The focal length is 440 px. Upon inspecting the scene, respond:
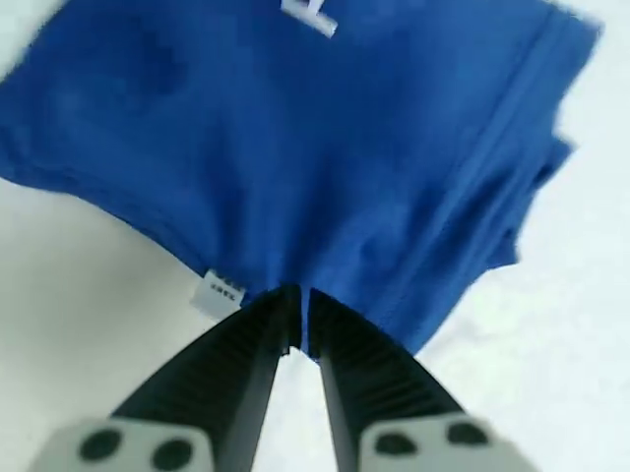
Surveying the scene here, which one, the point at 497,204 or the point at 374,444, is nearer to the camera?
the point at 374,444

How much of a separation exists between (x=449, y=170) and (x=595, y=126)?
0.06m

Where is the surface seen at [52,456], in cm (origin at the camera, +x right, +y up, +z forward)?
(-4.2, -3.4, 6.9)

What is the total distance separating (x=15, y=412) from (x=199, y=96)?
0.15 meters

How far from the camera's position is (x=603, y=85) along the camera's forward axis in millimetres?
169

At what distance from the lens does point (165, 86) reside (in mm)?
155

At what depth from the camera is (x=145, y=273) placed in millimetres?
172

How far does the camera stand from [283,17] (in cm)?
15.6

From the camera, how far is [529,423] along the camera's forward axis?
181 millimetres

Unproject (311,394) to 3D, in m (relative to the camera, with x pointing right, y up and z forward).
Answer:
(-0.005, -0.063, 0.178)

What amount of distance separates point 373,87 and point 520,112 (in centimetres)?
5.4

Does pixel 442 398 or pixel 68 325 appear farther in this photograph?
pixel 68 325

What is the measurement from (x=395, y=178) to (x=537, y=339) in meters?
0.09

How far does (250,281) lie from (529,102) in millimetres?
120

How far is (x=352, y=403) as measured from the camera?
0.290 ft

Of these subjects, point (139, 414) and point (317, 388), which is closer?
point (139, 414)

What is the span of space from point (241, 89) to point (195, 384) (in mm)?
105

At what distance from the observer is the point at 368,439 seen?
0.245 feet

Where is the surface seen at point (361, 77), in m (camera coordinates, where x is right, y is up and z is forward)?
(0.013, 0.057, 0.159)

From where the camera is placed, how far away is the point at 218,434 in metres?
0.08

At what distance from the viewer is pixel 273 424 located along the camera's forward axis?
0.18 metres
